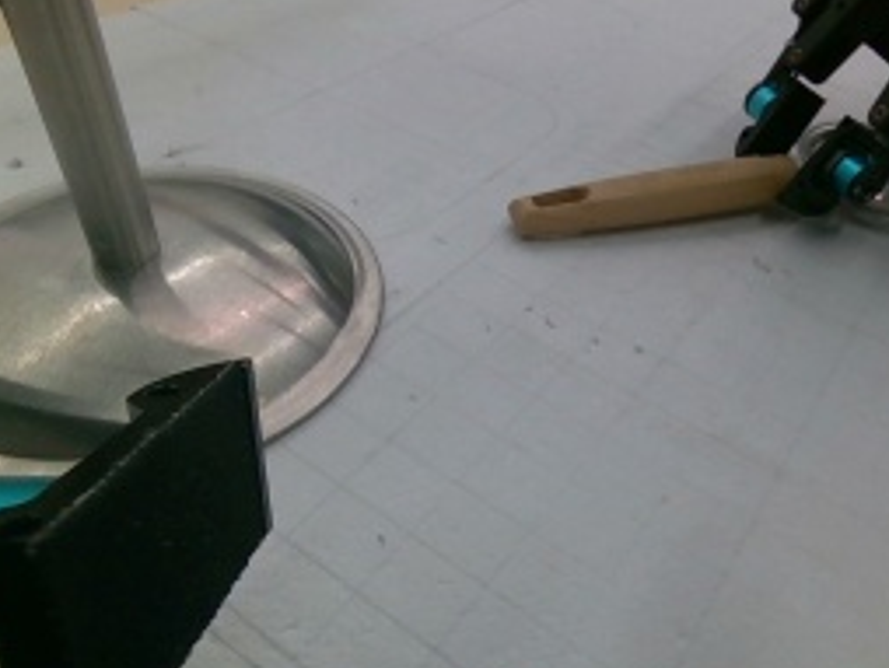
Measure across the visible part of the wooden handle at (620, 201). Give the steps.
Real size ≈ 11.7 cm
Edges: (513, 217), (790, 178)
Apparent size = √((790 - 513)² + (217 - 178)²) = 280 px
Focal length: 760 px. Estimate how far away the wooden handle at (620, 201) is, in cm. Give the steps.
Depth = focal length × real size / apparent size = 760 × 11.7 / 280 = 31.8 cm
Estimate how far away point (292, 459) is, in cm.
20.7
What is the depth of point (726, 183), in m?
0.310
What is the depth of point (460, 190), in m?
0.323
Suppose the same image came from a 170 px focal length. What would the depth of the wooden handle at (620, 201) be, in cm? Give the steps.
Depth = focal length × real size / apparent size = 170 × 11.7 / 280 = 7.1 cm
